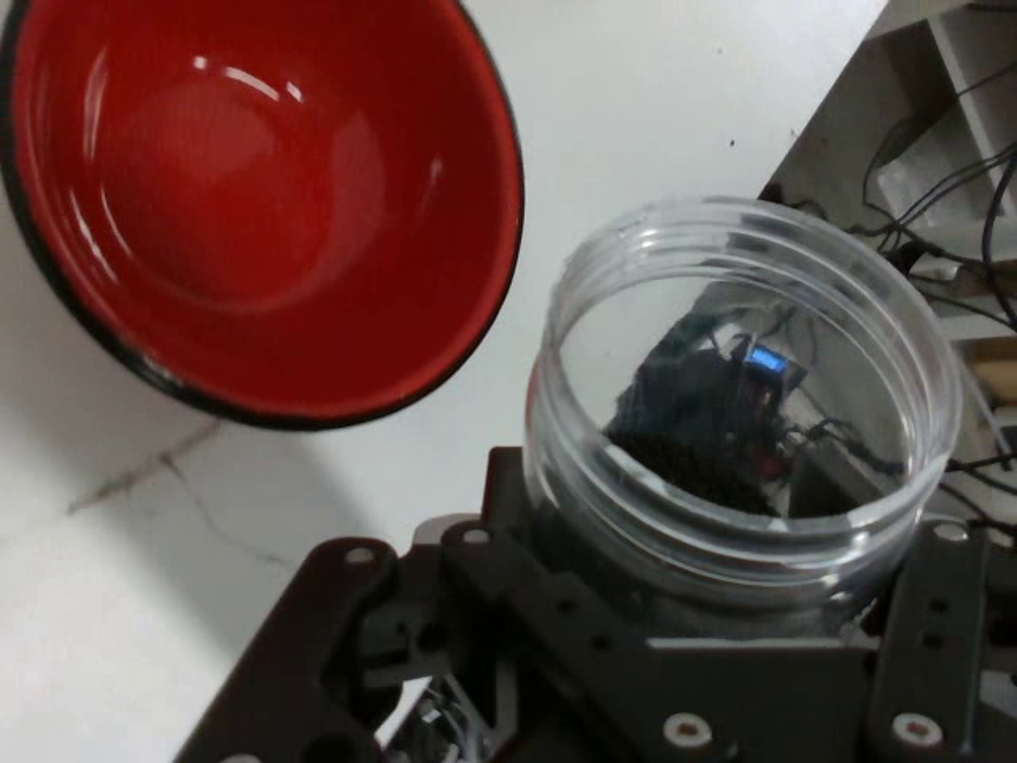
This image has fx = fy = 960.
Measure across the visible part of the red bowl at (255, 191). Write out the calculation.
Physical size ≈ 15.0 cm
Edge pixels: (13, 214), (522, 214)
Size in pixels = 522 - 13 = 509 px
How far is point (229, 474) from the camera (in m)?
0.324
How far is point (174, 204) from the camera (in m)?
0.303
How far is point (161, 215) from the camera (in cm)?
30.1
